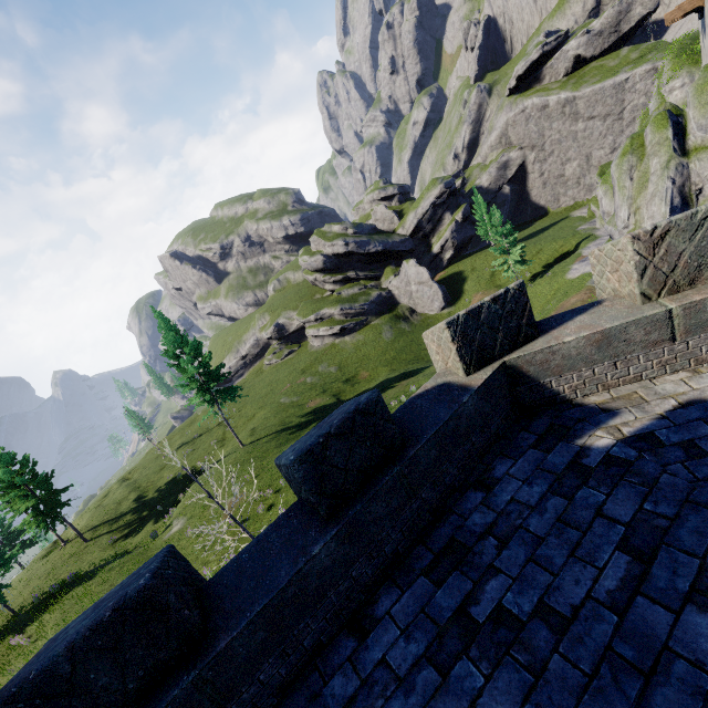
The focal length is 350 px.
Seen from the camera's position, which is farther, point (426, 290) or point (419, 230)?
point (419, 230)

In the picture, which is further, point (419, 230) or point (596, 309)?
point (419, 230)

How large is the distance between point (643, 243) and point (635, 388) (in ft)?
6.65

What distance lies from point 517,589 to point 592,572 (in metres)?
0.72

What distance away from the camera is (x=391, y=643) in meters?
3.65

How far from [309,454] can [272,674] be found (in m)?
2.18

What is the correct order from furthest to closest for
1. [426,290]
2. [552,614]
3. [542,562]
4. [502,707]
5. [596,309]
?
[426,290] → [596,309] → [542,562] → [552,614] → [502,707]

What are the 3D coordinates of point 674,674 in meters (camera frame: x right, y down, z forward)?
(2.38, 2.38, 2.63)

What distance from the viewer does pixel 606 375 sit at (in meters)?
5.21

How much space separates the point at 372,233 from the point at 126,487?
49.1 meters

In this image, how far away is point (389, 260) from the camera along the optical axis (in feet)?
197

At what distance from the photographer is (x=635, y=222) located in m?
21.5

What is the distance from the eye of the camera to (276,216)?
76.6 meters

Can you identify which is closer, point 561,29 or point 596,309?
point 596,309

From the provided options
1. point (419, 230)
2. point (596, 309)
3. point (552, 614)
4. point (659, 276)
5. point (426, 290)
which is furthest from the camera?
point (419, 230)

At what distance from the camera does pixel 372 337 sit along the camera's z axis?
166 ft

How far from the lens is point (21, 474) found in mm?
32219

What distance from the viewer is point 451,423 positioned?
476 cm

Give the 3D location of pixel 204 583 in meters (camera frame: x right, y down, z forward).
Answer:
(-1.84, 2.82, 4.35)

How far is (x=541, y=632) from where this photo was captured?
10.5ft

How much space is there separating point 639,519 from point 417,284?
51.9 meters

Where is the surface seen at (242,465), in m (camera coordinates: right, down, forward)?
(-9.70, 9.70, 30.89)

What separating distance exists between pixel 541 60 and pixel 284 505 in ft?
233
